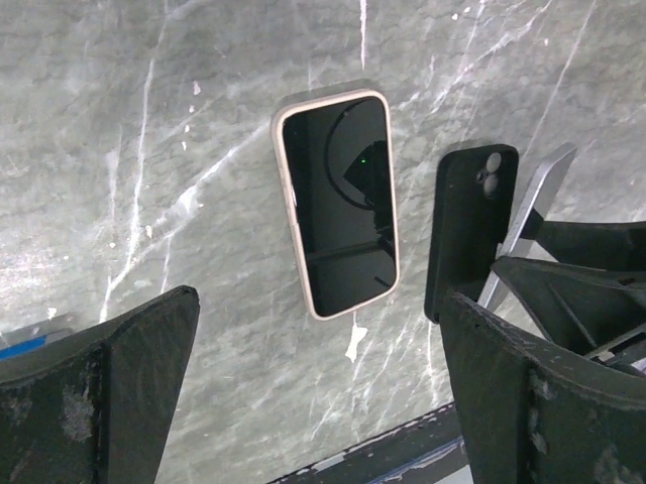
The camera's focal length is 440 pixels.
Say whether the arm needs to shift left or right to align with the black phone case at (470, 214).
right
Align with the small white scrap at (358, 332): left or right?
right
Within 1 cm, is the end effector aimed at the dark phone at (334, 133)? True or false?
false
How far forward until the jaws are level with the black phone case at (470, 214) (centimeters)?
15.9 cm
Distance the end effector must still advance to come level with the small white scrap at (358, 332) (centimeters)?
8.8 cm
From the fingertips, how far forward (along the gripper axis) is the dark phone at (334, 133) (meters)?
0.136 m
